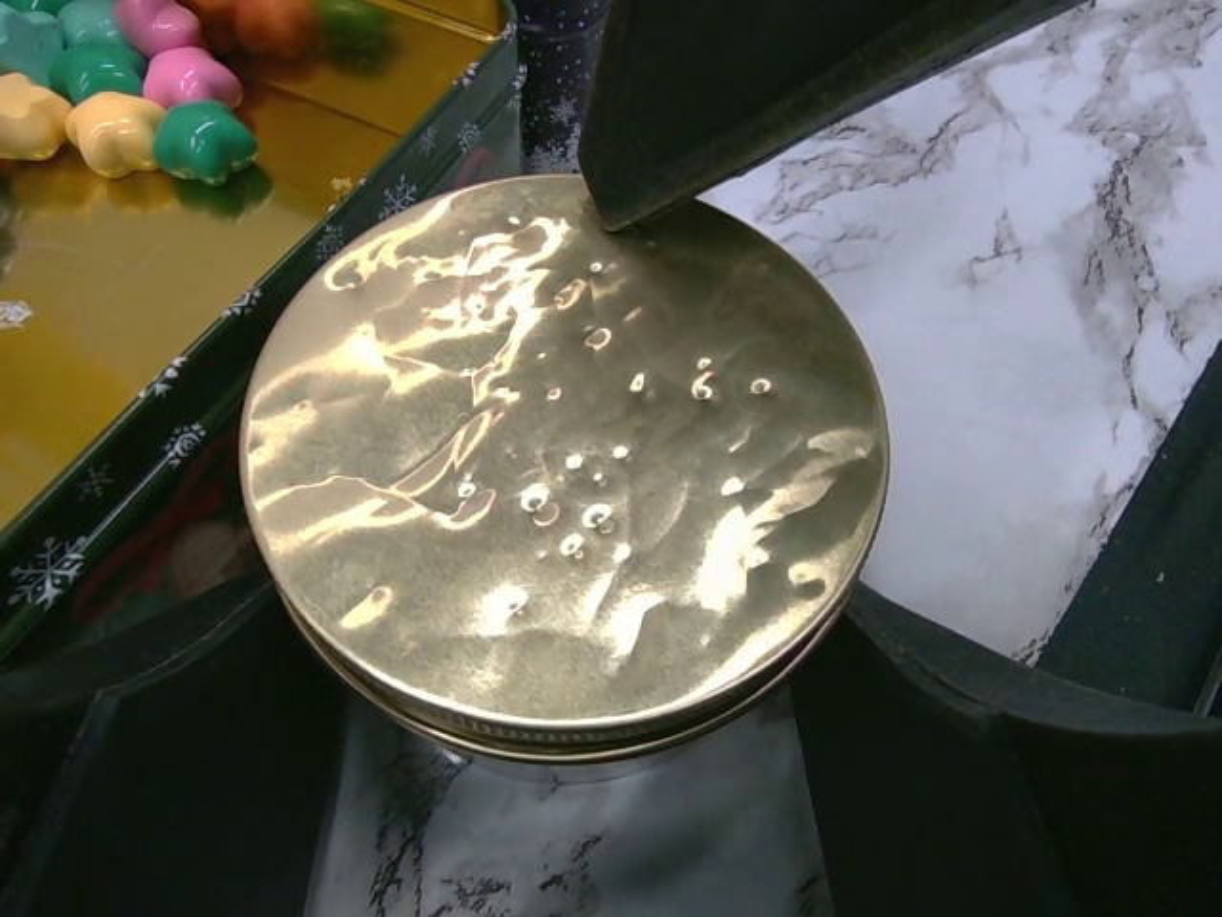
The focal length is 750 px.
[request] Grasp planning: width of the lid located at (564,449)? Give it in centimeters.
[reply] 7.8
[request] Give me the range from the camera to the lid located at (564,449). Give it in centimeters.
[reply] 9.1
